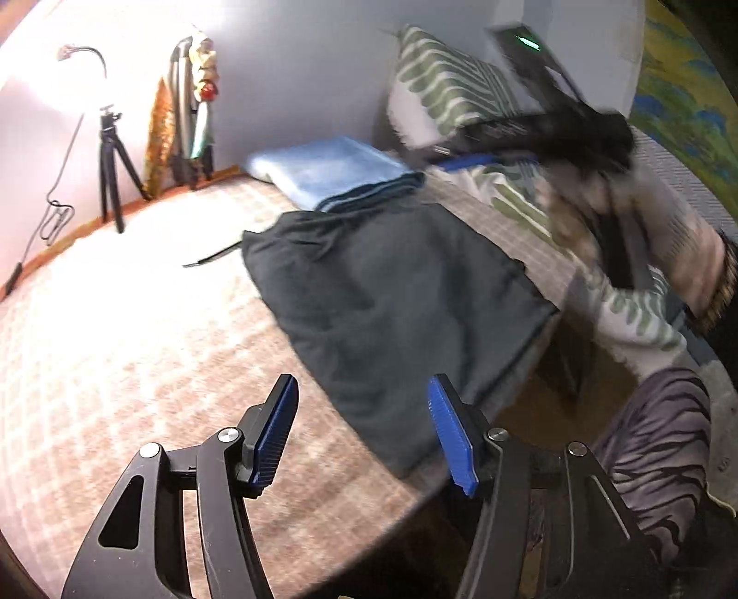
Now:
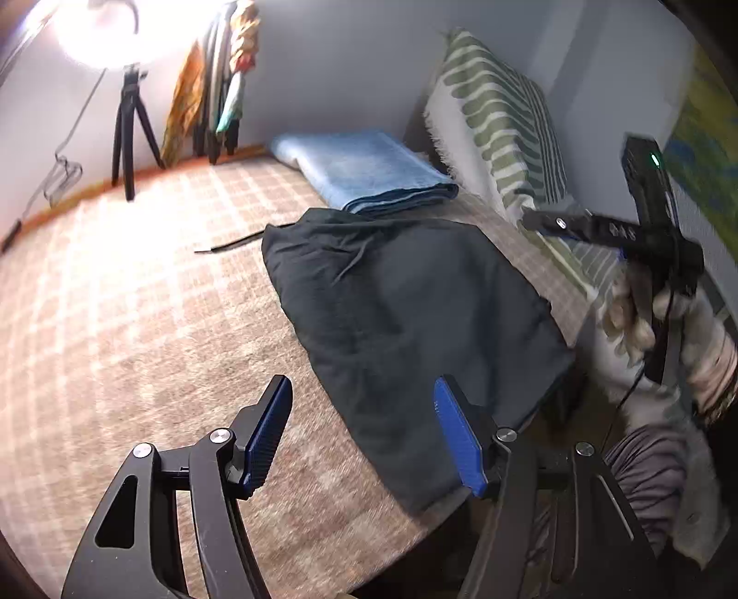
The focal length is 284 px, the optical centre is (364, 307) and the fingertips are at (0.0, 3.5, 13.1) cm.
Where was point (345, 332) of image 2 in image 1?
[319, 311]
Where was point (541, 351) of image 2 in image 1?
[516, 306]
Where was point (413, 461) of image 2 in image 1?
[394, 422]
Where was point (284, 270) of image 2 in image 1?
[261, 267]
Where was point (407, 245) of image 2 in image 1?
[373, 230]
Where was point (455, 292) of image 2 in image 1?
[422, 263]
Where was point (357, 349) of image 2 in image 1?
[331, 325]
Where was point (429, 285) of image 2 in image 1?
[396, 261]
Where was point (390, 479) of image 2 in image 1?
[374, 443]
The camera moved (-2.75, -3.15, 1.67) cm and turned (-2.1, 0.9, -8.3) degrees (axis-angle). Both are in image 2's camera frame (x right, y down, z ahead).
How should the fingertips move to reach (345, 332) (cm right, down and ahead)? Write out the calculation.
Same point in image 1: (319, 311)
Lens distortion: small
Without the rotation = (319, 311) rotated by (2.1, -0.9, 8.3) degrees = (315, 294)
Shift in y = 294 - 332 = -38 px
Pixels from centre = 294 - 307 = -13 px
Depth = (focal length × move down - pixels from centre × move ahead) / shift = (284 × (-3.15) - (-13) × 1.67) / (-38) = (-894.6 - (-21.71)) / (-38) = -872.89 / (-38) = 23.0 cm
Right of the camera = (x - centre x) × depth / focal length = (345 - 364) × 23.0 / 284 = -1.5 cm
Down from the camera = (y - centre y) × depth / focal length = (332 - 307) × 23.0 / 284 = 2.0 cm
Offset = (right, down, depth) - fingertips = (-1.5, 2.0, 23.0) - (0.0, 3.5, 13.1) = (-1.5, -1.5, 9.9) cm
Would closing now pinch that exact spot? no
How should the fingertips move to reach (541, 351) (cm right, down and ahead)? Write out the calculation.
Same point in image 1: (516, 306)
Lens distortion: too large to triangulate
Depth by eye ≈ 23.2 cm
Right of the camera ≈ 17.0 cm
Down from the camera ≈ 4.2 cm
Offset = (right, down, depth) - fingertips = (17.0, 4.2, 23.2) - (0.0, 3.5, 13.1) = (17.0, 0.7, 10.1) cm
Would closing now pinch that exact spot? no
